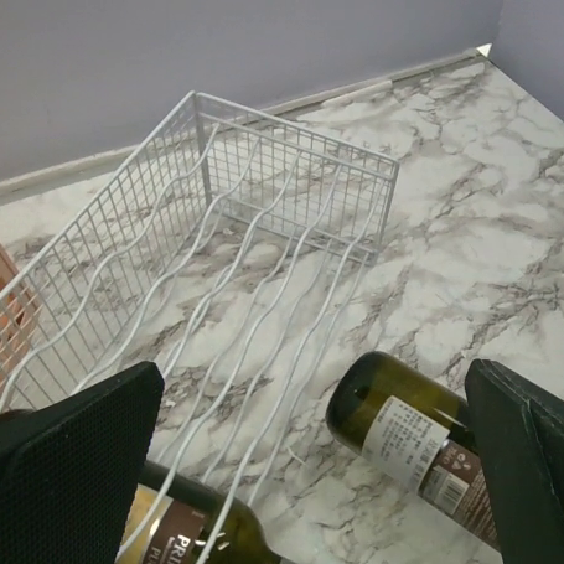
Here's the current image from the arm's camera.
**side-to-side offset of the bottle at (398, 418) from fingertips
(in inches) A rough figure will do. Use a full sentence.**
Relative to the jaws, the side-to-side position of the bottle at (398, 418) is 2 inches to the right.

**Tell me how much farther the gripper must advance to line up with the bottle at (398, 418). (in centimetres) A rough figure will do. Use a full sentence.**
Depth-wise, along the approach, the bottle at (398, 418) lies in front of the fingers by 9 centimetres.

